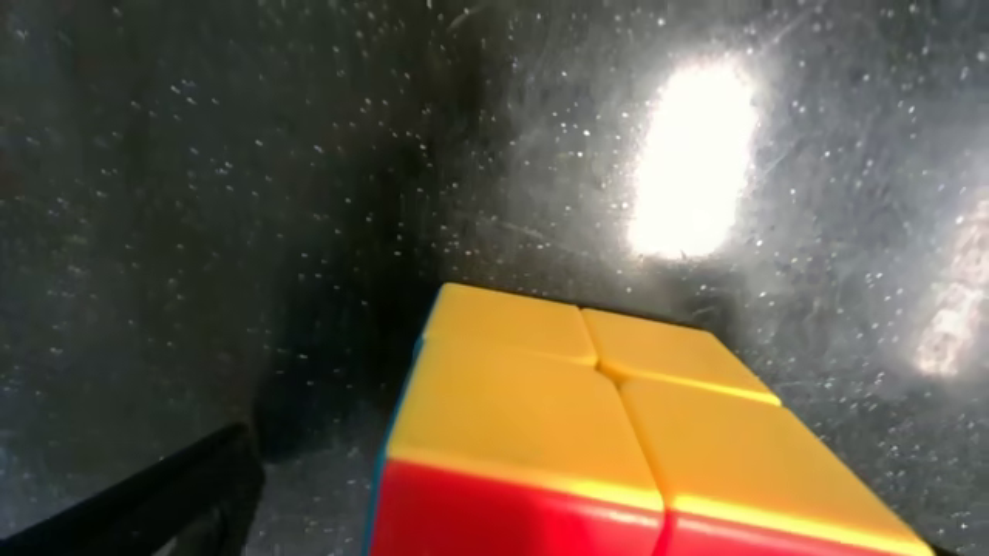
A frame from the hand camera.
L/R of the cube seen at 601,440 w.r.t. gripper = right
